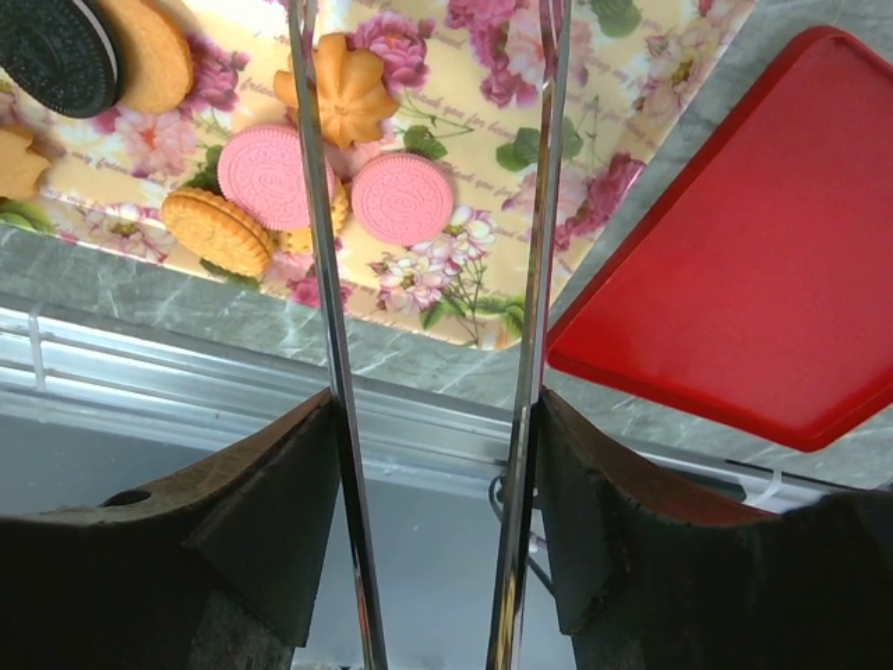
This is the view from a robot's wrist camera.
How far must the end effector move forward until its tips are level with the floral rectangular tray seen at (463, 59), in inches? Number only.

5

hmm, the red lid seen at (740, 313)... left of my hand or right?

right

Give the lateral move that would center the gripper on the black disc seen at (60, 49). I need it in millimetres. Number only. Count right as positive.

-126

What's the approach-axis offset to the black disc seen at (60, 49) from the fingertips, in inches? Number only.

4

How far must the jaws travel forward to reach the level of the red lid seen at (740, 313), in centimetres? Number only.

13

